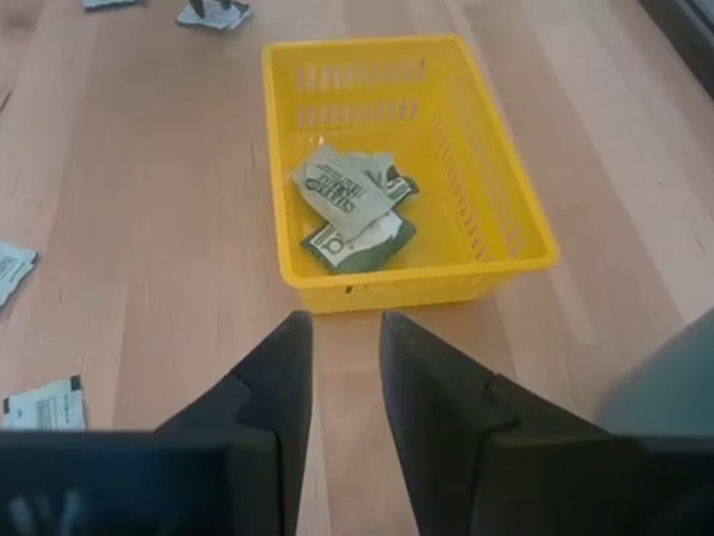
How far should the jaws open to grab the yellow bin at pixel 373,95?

around 0.113 metres

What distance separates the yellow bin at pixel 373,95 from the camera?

around 0.287 metres

